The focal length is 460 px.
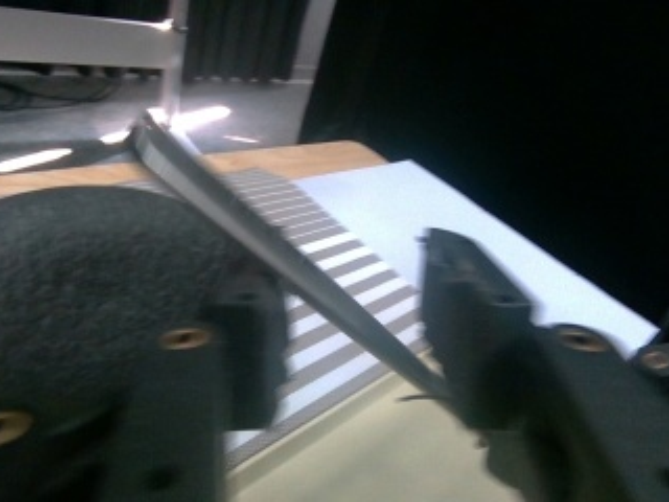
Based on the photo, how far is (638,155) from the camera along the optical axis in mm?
961

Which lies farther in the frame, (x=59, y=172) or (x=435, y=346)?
(x=59, y=172)

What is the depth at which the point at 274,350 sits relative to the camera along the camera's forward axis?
0.273 feet

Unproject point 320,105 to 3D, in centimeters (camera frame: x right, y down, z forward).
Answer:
(-4.7, -48.7, 152.2)

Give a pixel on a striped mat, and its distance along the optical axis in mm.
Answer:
(341, 252), 405 mm

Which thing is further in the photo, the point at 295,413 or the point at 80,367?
the point at 295,413

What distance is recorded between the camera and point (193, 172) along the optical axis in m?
0.081

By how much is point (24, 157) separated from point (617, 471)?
171.5cm

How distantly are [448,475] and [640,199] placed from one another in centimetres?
94.5

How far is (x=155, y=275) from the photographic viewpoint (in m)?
0.300

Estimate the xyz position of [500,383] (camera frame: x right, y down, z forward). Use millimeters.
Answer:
(30, 24, 83)

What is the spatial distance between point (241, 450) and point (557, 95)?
42.64 inches

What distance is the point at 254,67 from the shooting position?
248.0 cm

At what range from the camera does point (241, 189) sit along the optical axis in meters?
0.438

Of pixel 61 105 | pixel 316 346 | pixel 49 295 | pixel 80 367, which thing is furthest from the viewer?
pixel 61 105

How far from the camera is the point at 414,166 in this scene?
61.5 centimetres

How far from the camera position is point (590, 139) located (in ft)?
3.318
